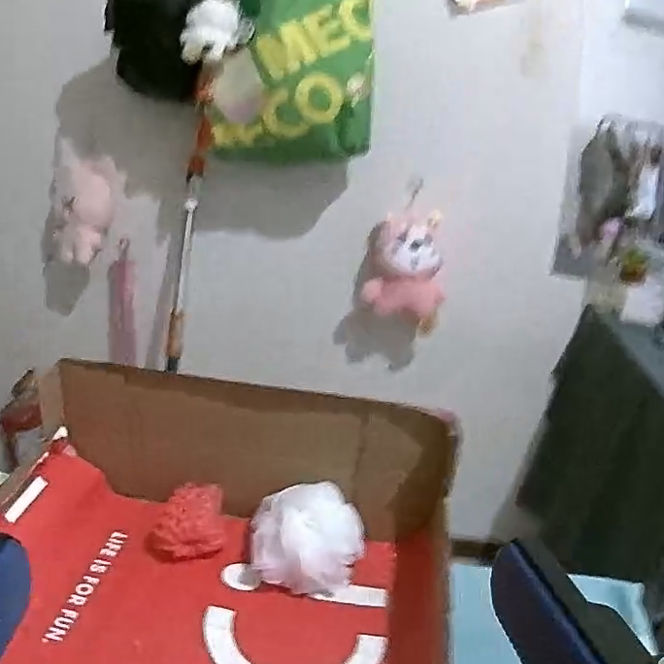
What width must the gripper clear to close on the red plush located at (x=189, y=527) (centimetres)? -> It measures about 5.5 cm.
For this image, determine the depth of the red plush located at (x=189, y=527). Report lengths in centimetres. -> The camera is 46.7 cm from the red plush located at (x=189, y=527).
